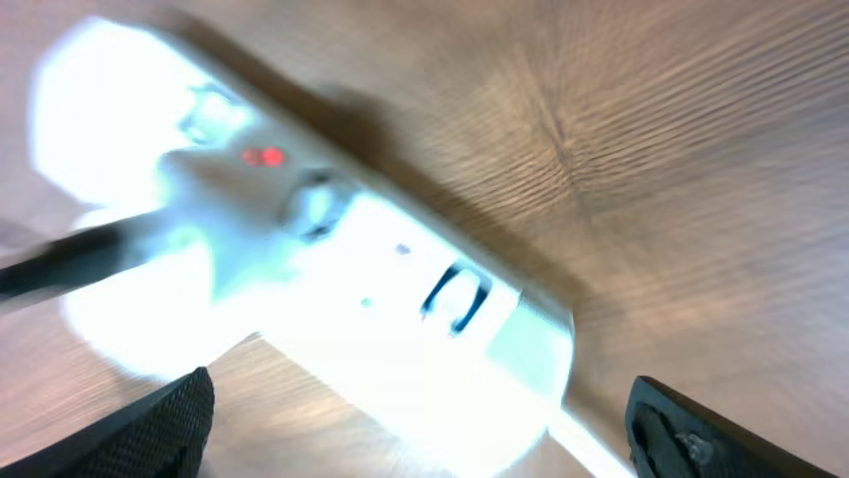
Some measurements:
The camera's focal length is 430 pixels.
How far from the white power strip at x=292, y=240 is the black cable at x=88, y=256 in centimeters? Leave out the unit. 5.4
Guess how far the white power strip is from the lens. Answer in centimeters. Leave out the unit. 14.0
